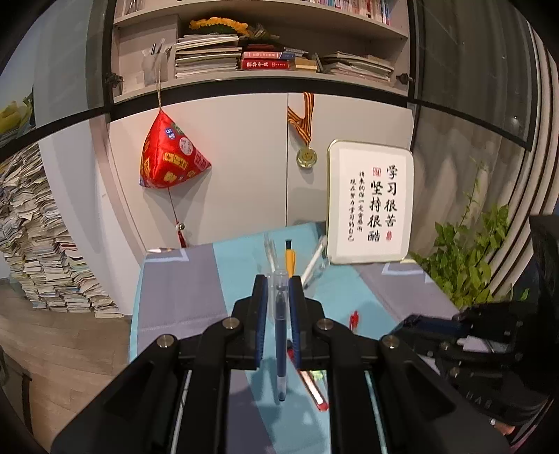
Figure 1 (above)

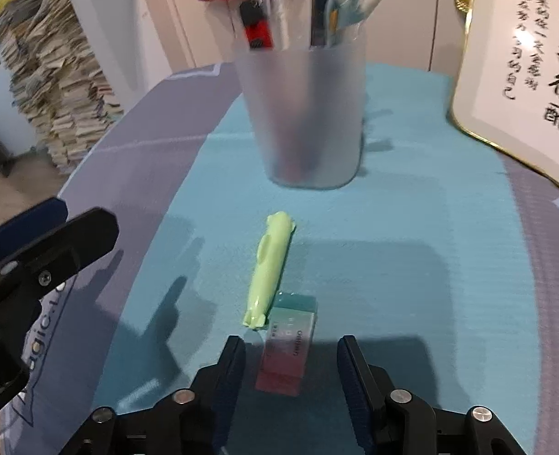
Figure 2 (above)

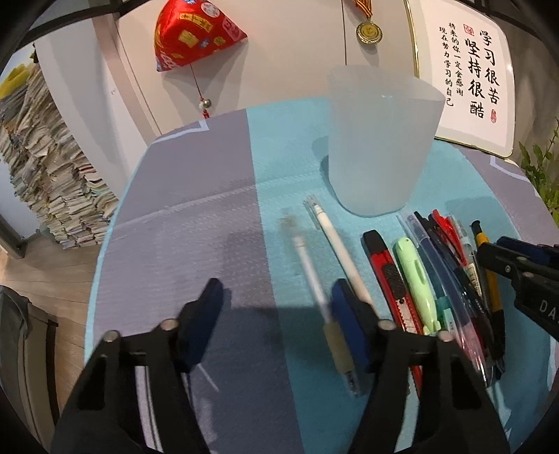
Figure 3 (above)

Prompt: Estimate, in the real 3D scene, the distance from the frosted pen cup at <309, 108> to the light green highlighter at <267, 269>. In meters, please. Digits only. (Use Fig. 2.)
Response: 0.084

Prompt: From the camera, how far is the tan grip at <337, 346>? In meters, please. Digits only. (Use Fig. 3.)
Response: 0.105

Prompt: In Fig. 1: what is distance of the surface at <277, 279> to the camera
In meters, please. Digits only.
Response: 0.117

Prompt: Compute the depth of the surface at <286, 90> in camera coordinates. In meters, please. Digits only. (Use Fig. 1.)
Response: 0.520

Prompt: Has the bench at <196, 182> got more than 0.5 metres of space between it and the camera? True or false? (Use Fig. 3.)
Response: False

